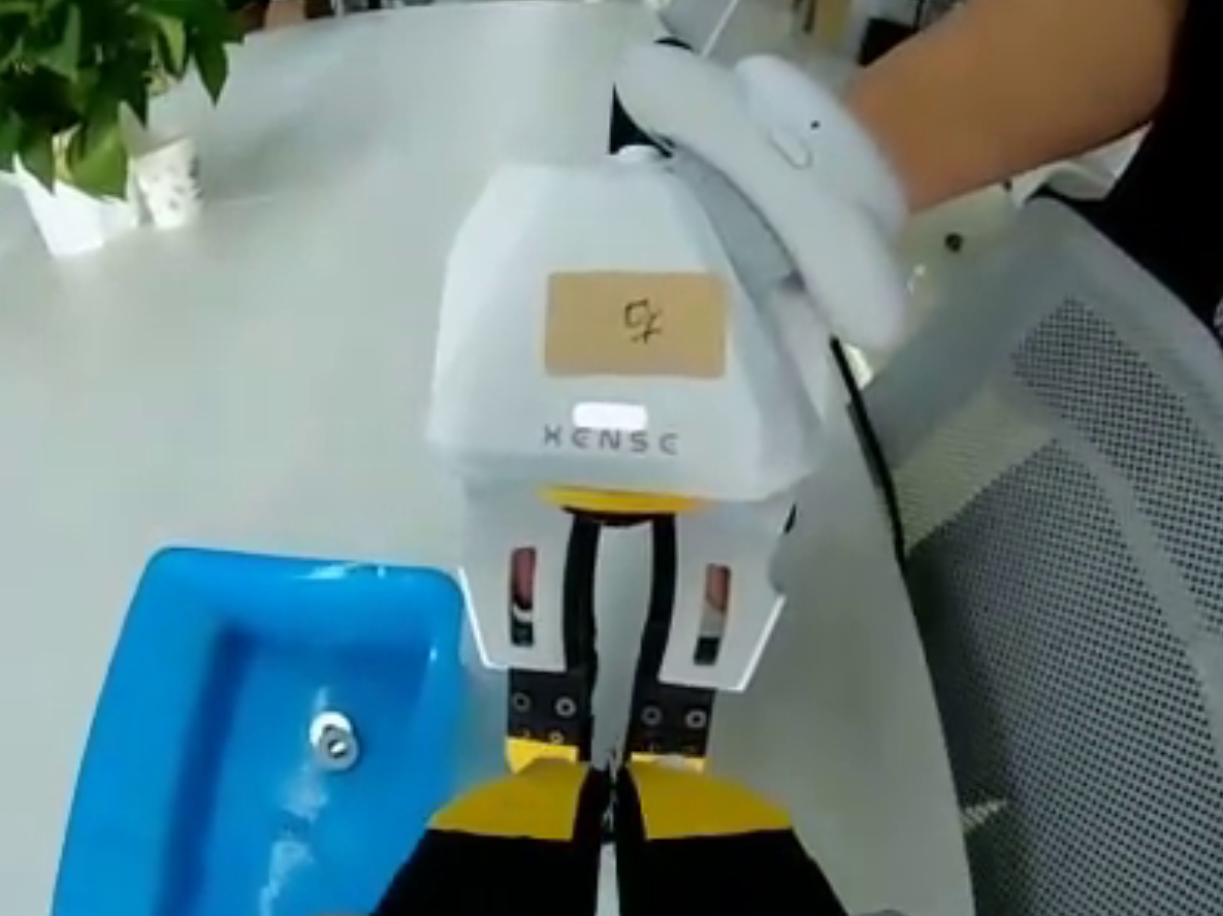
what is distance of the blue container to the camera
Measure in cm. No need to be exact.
18cm
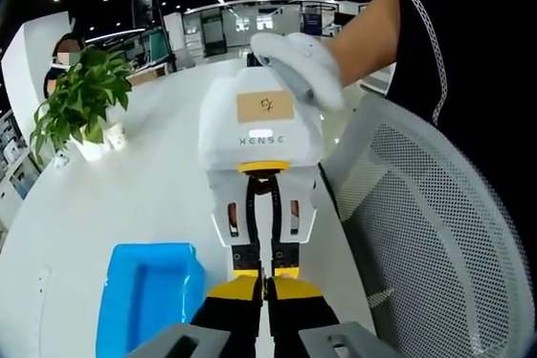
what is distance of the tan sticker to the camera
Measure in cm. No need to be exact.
8cm
